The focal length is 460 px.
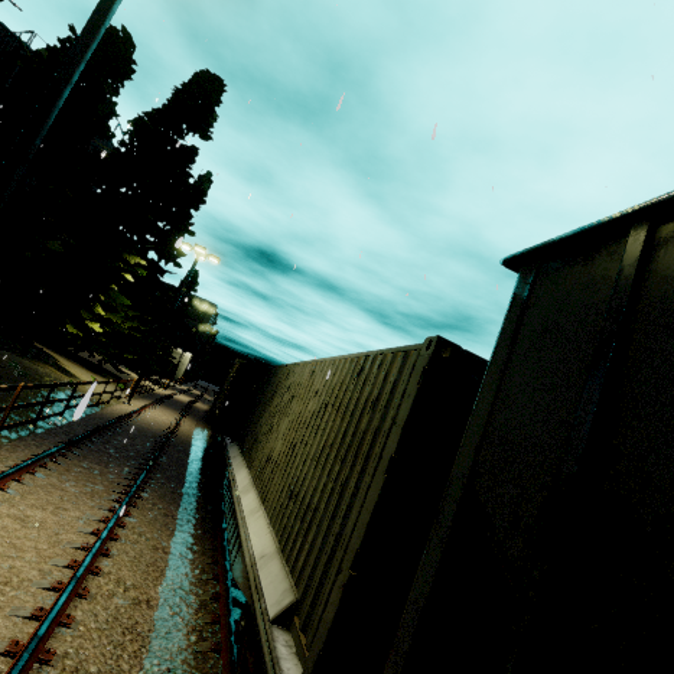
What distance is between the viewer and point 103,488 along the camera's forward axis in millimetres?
10388

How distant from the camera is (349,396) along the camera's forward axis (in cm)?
515

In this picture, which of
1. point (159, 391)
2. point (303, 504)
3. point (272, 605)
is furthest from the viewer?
point (159, 391)

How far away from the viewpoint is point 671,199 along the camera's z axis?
153 cm

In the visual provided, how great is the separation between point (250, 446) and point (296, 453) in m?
4.78

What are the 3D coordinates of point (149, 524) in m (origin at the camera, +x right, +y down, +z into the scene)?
(-3.78, 3.82, 9.36)

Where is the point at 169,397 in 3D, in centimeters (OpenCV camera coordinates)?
(-1498, 555, 4159)

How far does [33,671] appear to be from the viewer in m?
4.39

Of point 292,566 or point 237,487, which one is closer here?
point 292,566

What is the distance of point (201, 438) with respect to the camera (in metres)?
24.6

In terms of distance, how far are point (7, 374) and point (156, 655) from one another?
14941 millimetres

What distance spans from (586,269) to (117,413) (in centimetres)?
2292

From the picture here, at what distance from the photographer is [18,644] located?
179 inches

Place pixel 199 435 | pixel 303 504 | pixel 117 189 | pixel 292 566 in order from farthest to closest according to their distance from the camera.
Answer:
1. pixel 199 435
2. pixel 117 189
3. pixel 303 504
4. pixel 292 566

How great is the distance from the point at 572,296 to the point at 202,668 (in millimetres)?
5960

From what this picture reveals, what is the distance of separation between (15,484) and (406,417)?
8.59 metres

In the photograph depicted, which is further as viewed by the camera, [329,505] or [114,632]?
[114,632]

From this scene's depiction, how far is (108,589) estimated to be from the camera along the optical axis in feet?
20.8

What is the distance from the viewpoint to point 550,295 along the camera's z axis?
2068 mm

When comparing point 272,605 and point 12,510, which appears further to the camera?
point 12,510

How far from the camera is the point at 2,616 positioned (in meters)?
4.99

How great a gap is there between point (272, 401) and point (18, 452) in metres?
5.96

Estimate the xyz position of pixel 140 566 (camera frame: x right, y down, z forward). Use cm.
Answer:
(-316, 372, 746)
